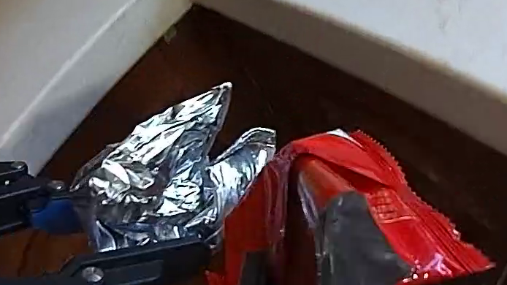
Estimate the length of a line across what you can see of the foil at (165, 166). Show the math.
Actual span ≈ 4.7 cm
Edges: (135, 126), (216, 234)
Span in the image = √((216 − 135)² + (234 − 126)²) = 135 px
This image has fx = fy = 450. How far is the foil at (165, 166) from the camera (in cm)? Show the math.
Depth = focal length × actual span / span in the image = 450 × 4.7 / 135 = 15.7 cm
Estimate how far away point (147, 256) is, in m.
0.14
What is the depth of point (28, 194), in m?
0.15
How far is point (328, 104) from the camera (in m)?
0.34
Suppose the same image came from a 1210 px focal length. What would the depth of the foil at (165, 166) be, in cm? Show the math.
Depth = focal length × actual span / span in the image = 1210 × 4.7 / 135 = 42.1 cm
